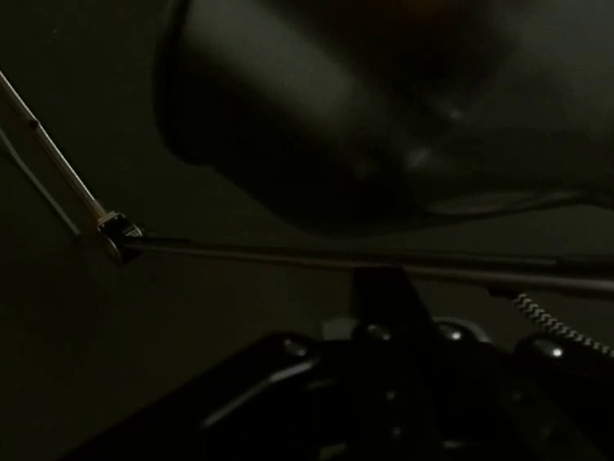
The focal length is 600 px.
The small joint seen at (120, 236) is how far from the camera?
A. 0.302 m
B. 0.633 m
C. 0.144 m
B
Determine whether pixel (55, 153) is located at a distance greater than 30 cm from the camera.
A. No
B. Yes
B
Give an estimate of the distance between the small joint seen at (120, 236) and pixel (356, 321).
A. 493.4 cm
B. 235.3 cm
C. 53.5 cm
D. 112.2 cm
C
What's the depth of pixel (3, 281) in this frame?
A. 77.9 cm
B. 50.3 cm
A
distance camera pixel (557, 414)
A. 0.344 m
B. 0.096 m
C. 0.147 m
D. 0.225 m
B
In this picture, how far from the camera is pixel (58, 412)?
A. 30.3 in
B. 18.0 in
A
